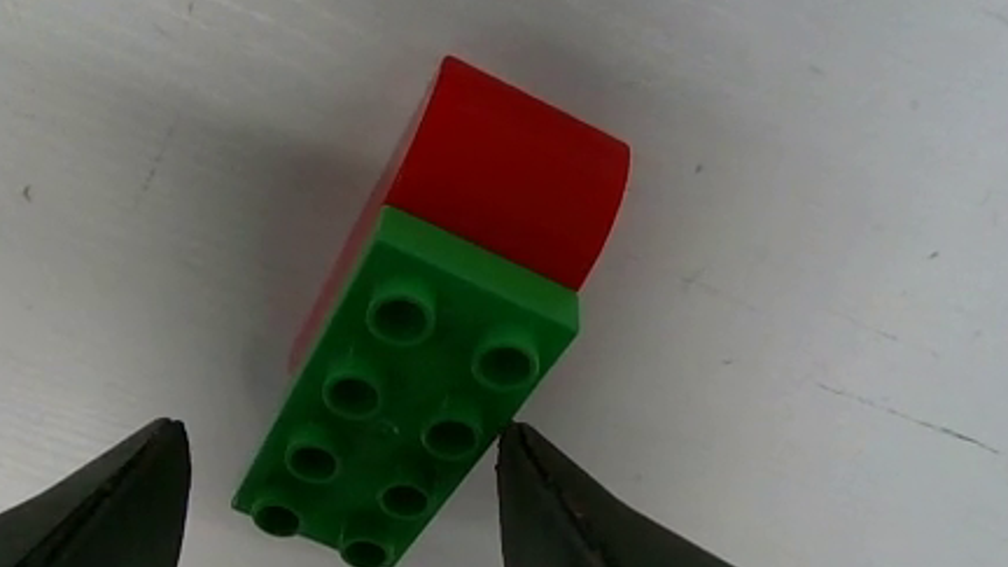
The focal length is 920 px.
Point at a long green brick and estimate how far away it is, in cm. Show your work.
Position in the image: (439, 339)
Endpoints: (310, 355), (486, 446)
Apparent span = √((486 - 310)² + (446 - 355)²) = 198 px
Physical span ≈ 3.0 cm
Distance from the camera = focal length × physical span / apparent span = 920 × 3.0 / 198 = 13.9 cm
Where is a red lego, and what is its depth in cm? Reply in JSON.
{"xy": [498, 166], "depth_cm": 12.8}
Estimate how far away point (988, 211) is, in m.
0.14
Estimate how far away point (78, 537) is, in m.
0.10
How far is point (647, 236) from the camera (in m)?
0.15
